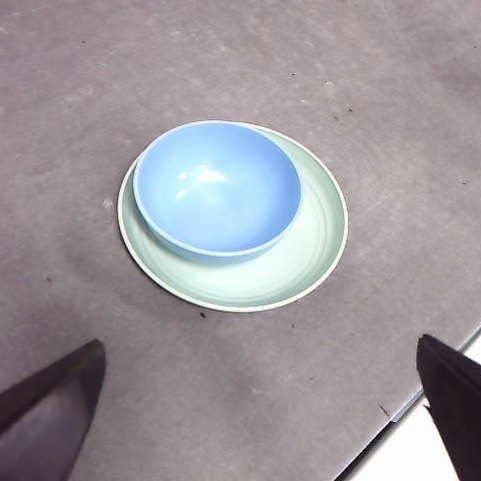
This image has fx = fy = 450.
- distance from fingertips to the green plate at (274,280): 0.27 meters
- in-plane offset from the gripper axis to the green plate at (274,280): 0.01 meters right; 0.10 meters down
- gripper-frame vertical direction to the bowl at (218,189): down
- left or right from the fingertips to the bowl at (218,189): left
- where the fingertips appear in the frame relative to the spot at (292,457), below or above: above
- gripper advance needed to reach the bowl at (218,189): 0.31 meters
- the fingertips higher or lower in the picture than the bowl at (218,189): lower
